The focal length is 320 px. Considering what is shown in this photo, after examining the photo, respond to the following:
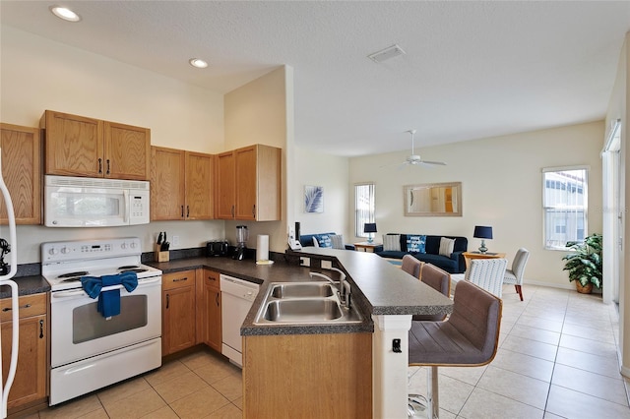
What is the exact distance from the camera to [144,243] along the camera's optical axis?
10.8ft

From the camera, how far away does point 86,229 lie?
2.88 m

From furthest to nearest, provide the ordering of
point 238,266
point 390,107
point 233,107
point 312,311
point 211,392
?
point 390,107, point 233,107, point 238,266, point 211,392, point 312,311

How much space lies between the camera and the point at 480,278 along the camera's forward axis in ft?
13.3

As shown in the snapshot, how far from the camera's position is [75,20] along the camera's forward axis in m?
2.44

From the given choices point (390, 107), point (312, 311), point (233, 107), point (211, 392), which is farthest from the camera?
point (390, 107)

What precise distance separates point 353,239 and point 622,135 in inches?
247

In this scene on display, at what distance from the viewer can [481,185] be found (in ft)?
21.3

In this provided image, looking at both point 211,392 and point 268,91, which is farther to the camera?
point 268,91

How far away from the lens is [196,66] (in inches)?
125

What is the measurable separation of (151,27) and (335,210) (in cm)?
635

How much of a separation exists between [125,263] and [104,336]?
29.8 inches

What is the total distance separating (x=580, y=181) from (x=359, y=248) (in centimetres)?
439

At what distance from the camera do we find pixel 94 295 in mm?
2320

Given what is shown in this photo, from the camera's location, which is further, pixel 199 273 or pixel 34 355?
pixel 199 273

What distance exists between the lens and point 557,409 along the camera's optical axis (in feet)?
7.41

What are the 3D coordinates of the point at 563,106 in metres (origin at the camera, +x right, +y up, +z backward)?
(3.53, 1.46, -4.48)

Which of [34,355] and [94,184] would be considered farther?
[94,184]

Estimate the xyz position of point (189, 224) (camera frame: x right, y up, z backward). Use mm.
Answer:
(-1444, -175, -3633)

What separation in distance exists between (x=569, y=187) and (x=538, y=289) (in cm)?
188

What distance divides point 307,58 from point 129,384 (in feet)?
10.7

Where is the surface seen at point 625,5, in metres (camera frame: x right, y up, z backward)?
(2.25, 1.48, -2.29)

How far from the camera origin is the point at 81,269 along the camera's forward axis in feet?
9.01
